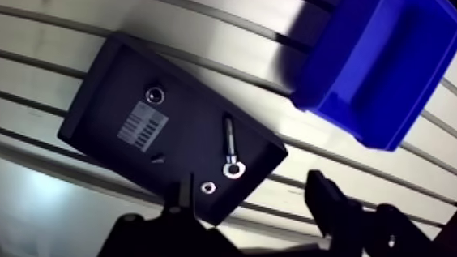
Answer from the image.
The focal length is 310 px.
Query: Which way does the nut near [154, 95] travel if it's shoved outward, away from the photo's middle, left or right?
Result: left
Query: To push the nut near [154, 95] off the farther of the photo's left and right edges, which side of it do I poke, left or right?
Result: left
